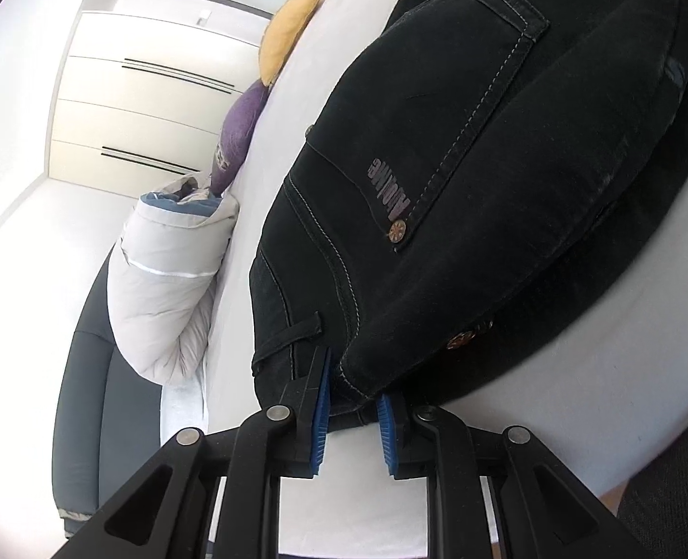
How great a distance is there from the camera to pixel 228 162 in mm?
972

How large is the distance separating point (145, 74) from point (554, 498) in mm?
2846

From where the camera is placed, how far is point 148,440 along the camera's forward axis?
841mm

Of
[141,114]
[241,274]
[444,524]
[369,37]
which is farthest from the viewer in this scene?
[141,114]

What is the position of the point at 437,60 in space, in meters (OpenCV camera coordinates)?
(0.045, -0.110, 0.114)

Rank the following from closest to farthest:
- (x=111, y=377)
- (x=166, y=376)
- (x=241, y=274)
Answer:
(x=241, y=274) → (x=166, y=376) → (x=111, y=377)

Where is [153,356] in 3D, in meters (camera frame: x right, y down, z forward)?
(-0.505, 0.199, 0.652)

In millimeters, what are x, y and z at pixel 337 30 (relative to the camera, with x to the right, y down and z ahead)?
(-16, -416, 369)

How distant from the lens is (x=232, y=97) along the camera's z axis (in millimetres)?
1984

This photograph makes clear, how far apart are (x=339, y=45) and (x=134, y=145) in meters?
2.558

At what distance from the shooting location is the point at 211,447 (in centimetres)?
6.8

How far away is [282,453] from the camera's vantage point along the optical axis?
0.068 meters

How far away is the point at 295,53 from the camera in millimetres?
714

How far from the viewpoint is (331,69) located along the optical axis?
1.073 feet

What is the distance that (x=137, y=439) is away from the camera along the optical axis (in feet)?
2.710

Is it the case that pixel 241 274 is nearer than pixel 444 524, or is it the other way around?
pixel 444 524

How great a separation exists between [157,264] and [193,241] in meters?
0.102

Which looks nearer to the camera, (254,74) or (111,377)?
(111,377)

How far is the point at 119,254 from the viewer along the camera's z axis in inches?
24.53

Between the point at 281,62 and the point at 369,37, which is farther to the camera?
the point at 281,62

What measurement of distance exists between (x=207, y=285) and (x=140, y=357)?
27.9cm

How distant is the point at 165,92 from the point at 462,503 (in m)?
2.756

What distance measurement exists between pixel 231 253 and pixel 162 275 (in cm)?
17.6
